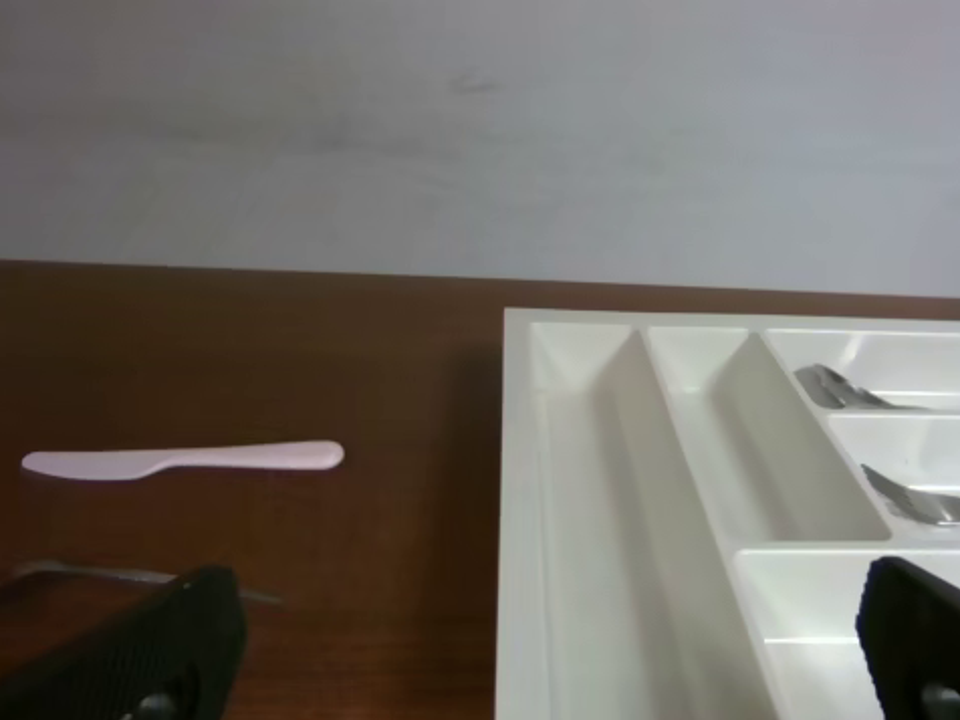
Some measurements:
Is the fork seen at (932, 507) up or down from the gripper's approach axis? down
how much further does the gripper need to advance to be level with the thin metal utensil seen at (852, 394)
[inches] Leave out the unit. 12.8
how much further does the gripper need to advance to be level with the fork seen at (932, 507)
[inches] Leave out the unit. 8.9
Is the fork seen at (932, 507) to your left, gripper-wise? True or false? False
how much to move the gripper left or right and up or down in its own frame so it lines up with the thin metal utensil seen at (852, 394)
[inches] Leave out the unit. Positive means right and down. 8.0, 5.7
